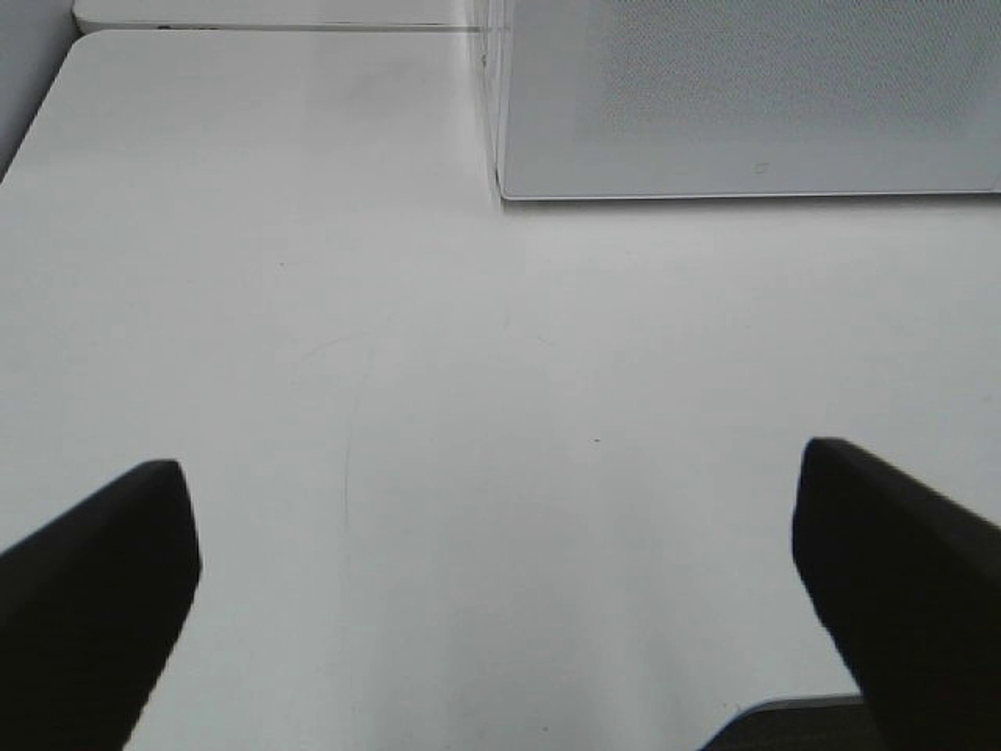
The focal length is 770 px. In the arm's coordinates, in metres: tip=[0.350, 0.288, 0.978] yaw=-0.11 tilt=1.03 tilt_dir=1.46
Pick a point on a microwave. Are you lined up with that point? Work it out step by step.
Microwave: at (620, 97)
Spot straight below the gripper: below the image
Offset right in the image ~ 0.078 m
Offset up in the image ~ 0.349 m
Image right, in the arm's axes = (cos(yaw), sin(yaw)) = (cos(-0.11), sin(-0.11)) = (0.994, -0.110)
Image up, in the arm's axes = (-sin(yaw), cos(yaw)) = (0.110, 0.994)
Move = offset right * image right + offset up * image up = 0.078 * (0.994, -0.110) + 0.349 * (0.110, 0.994) = (0.116, 0.338) m
New position = tip + move = (0.350, 0.288) + (0.116, 0.338) = (0.466, 0.626) m
Length of the move = sqrt(0.116**2 + 0.338**2) = 0.357 m
Lined up (within 0.02 m)? 0.357 >= 0.02, so no
